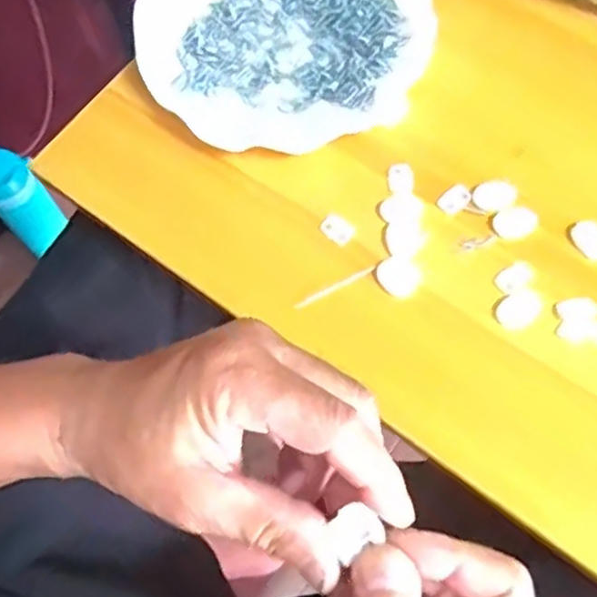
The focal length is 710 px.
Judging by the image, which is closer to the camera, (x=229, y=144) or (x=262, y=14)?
(x=229, y=144)

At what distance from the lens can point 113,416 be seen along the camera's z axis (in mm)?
272

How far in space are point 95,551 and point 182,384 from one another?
0.19m

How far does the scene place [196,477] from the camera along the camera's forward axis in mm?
260

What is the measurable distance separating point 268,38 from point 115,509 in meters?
0.30

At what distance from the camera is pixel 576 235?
0.40 meters

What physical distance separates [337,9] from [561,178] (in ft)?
0.58

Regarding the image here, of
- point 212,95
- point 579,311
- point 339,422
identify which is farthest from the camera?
point 212,95

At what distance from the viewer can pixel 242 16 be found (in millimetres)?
456

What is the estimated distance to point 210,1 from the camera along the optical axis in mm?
460

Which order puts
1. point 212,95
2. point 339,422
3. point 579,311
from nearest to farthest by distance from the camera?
1. point 339,422
2. point 579,311
3. point 212,95

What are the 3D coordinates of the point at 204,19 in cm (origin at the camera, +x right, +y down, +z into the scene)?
(-6.2, -18.4, 45.4)

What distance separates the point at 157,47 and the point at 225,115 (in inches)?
2.56

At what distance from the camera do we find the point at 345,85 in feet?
1.40

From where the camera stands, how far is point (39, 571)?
0.39 metres

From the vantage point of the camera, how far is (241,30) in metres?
0.45

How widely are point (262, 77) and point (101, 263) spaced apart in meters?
0.16

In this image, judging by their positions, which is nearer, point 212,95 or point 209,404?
point 209,404

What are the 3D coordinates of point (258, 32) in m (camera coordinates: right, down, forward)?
(-0.026, -0.174, 0.453)

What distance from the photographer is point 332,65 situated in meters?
0.44

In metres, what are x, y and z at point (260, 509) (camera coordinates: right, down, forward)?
(-0.014, 0.077, 0.261)

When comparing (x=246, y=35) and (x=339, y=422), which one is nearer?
(x=339, y=422)

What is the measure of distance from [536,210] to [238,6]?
23.2cm
